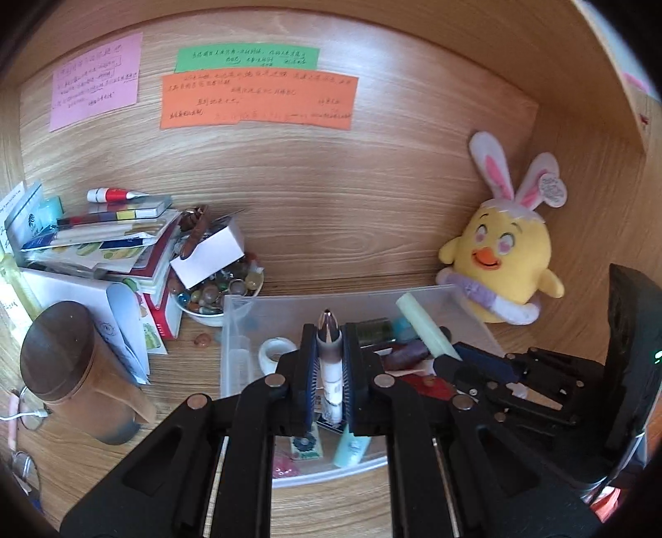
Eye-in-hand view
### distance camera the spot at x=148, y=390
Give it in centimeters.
Approximately 19.4 centimeters.

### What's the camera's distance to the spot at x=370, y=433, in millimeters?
67 millimeters or so.

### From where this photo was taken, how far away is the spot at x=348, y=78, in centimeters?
Around 21.6 centimeters.

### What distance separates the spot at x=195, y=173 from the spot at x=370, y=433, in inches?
Around 11.3 inches.

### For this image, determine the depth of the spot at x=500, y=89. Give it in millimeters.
Roughly 237 millimeters.

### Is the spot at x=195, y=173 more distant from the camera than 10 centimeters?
Yep

